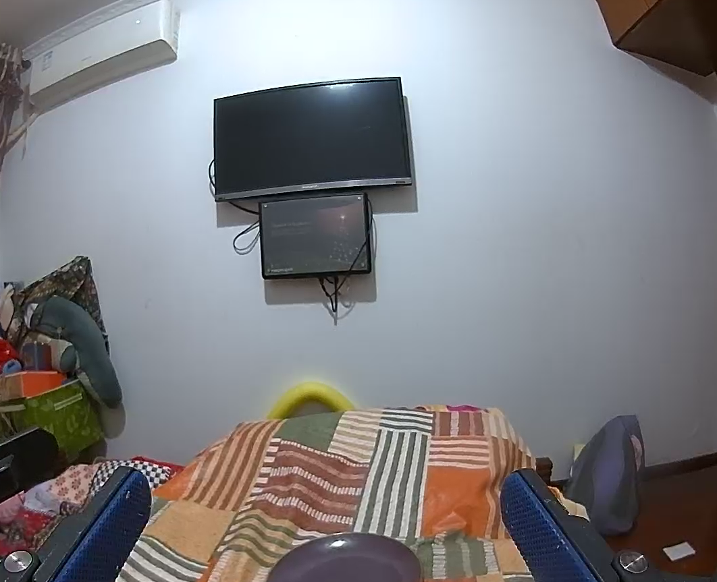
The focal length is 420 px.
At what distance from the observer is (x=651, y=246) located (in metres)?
1.46

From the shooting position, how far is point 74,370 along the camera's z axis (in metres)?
1.42

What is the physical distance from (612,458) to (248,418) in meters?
1.43

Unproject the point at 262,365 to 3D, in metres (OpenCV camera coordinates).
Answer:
(-0.368, 0.281, 1.551)

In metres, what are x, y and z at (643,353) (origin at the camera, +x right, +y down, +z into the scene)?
(1.223, 0.208, 1.471)

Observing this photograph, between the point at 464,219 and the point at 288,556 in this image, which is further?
the point at 464,219

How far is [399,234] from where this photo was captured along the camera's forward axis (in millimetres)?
1515

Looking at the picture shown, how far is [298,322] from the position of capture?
1.54 m

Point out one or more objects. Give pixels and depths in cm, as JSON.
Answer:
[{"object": "empty purple plate", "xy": [344, 581], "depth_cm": 41.4}, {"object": "striped patchwork cloth", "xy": [391, 471], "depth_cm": 68.6}]

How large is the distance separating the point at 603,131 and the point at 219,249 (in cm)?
166.0

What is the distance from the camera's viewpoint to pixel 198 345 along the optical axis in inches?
61.52

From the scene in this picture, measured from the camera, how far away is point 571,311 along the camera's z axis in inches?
58.46

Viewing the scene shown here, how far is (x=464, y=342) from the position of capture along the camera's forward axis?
4.952 feet

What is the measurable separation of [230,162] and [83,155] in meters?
0.82

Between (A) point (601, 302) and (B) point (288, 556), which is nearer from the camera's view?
(B) point (288, 556)

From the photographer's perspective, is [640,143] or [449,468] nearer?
[449,468]

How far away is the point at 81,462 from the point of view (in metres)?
1.39

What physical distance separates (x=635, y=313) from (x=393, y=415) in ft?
4.15
